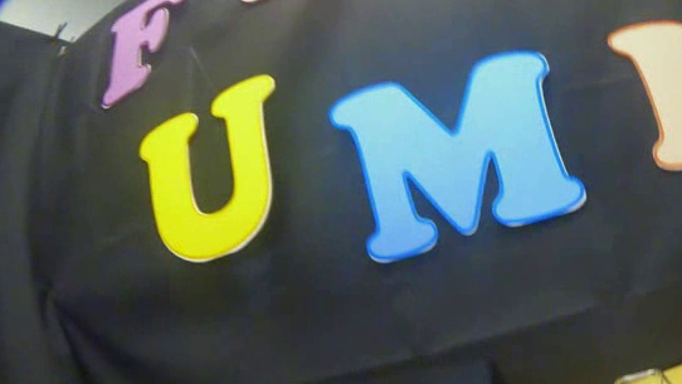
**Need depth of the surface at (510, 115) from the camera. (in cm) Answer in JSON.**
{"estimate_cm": 55.5}

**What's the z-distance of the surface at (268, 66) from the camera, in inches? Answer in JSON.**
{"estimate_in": 27.6}

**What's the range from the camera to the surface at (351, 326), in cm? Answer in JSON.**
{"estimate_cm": 63.7}

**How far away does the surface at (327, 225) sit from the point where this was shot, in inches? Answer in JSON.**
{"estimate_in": 25.6}

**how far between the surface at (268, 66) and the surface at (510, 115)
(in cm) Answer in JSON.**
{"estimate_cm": 43.4}

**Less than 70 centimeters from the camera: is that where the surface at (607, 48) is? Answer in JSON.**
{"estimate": true}

